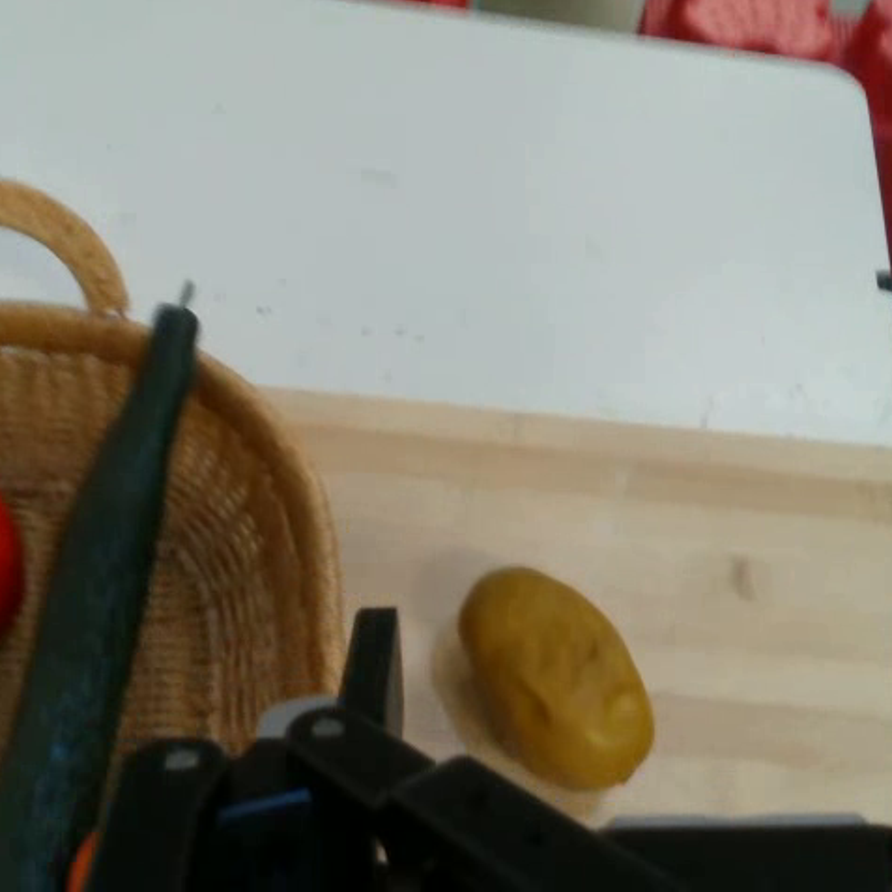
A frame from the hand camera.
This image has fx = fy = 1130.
(1) Estimate the physical length of the potato from the picture. Use millimeters.
Solution: 87
(2) How wide should I open the fingers to get around the potato in millimeters?
Solution: 59
(3) Depth of the potato from the viewer in millimeters?
Solution: 406
(4) Let me know the depth of the cucumber. Use millimeters.
Solution: 391
